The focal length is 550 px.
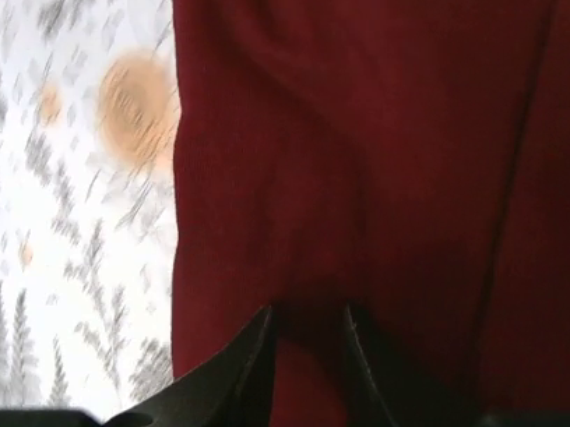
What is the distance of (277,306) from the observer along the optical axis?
0.151 meters

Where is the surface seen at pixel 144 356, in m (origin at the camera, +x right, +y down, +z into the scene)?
(-0.052, 0.054, 0.205)

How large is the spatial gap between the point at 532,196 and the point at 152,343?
14.3 centimetres

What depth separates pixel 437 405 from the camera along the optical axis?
0.259 feet

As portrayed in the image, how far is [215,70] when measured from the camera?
158 mm

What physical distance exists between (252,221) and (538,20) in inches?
3.31

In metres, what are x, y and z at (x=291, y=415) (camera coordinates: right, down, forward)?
(0.002, 0.056, 0.150)

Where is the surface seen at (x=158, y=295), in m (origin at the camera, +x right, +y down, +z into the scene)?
(-0.045, 0.029, 0.198)

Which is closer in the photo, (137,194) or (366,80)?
(366,80)

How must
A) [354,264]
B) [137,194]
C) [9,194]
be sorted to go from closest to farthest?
1. [354,264]
2. [137,194]
3. [9,194]

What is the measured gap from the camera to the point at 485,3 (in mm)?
116

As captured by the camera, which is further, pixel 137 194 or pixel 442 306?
pixel 137 194

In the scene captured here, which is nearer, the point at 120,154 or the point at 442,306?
the point at 442,306

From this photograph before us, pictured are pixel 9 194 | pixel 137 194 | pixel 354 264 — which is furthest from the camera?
pixel 9 194

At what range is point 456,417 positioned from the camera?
74mm

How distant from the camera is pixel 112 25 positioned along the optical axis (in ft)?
0.663

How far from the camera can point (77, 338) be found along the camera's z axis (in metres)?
0.229

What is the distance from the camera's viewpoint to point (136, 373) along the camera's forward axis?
20.9 cm

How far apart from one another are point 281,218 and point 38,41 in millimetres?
145

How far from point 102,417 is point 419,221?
16.5 cm

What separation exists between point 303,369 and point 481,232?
0.202ft

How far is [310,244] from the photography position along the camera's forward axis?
145 mm

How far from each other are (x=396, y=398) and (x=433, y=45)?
0.079 metres
